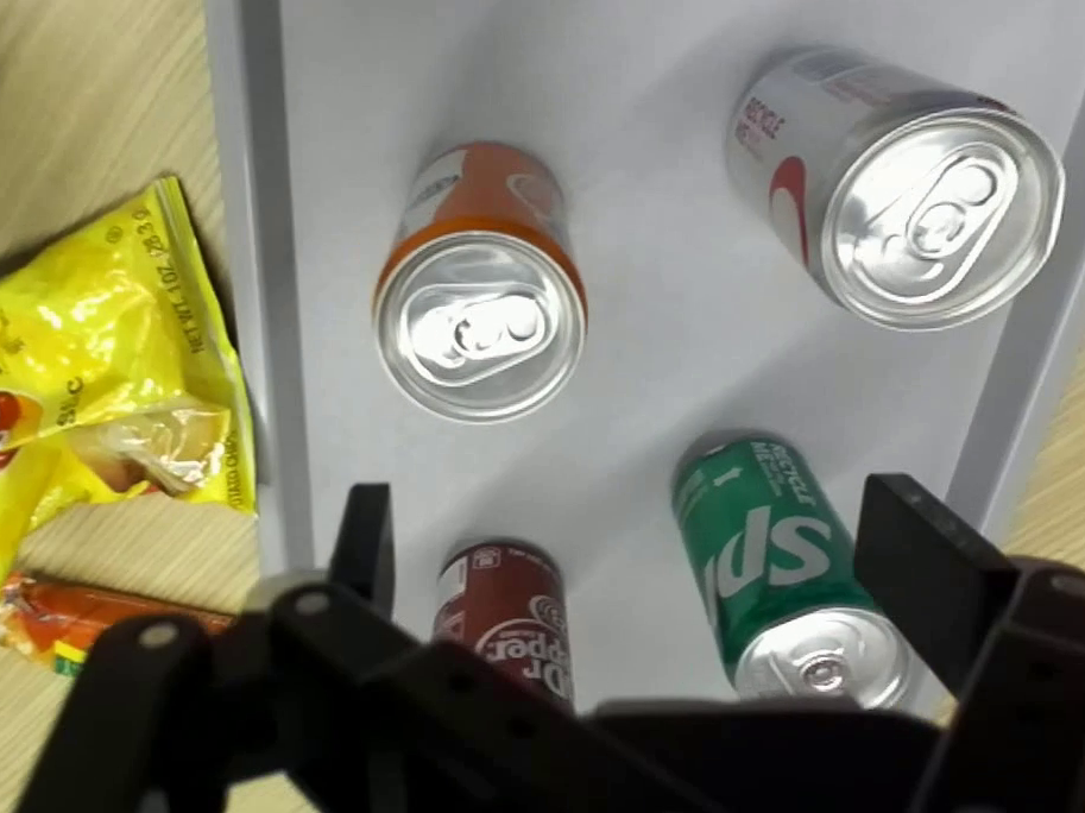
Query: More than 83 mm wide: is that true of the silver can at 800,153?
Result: No.
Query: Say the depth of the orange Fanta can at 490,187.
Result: 243 mm from the camera.
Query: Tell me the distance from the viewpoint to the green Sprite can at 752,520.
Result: 301 mm.
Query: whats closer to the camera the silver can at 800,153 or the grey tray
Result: The silver can, I think.
